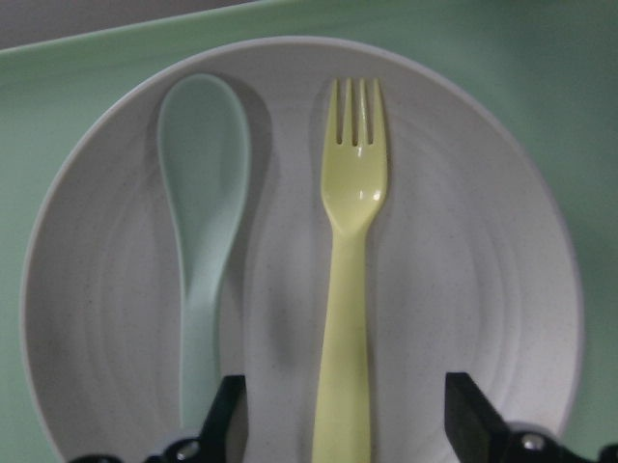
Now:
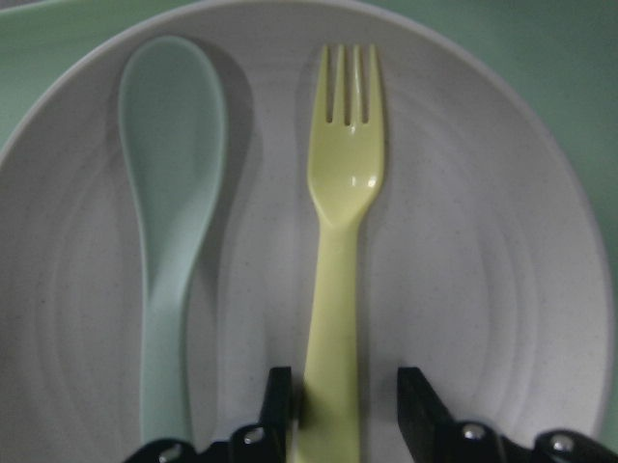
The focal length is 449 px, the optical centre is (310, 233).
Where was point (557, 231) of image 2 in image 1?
[535, 235]
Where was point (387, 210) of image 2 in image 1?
[390, 219]
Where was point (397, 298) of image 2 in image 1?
[400, 295]
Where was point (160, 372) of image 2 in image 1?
[196, 361]
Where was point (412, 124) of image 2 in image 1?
[411, 144]
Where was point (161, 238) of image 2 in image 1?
[195, 246]
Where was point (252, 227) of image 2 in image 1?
[272, 234]
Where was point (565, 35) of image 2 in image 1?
[542, 64]
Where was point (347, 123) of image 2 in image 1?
[354, 145]
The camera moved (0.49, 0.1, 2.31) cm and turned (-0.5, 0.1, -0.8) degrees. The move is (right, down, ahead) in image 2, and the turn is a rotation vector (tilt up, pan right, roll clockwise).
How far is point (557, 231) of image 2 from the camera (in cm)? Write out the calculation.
Same point in image 1: (535, 235)
Lens distortion: small
Without the rotation = (535, 235) rotated by (0.5, -0.1, 0.8) degrees = (534, 234)
Shift in x = 534 − 557 = -23 px
Pixels from centre = 534 − 310 = 224 px
Depth = (focal length × move right − pixels from centre × move ahead) / shift = (449 × 0.49 − 224 × 2.31) / (-23) = (220.01 − 517.44) / (-23) = -297.43 / (-23) = 12.9 cm
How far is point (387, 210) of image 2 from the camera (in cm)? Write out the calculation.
Same point in image 1: (390, 219)
Lens distortion: small
Without the rotation = (390, 219) rotated by (0.5, -0.1, 0.8) degrees = (389, 216)
Shift in y = 216 − 210 = 6 px, too small to triangulate
Estimated depth ≈ 15.2 cm
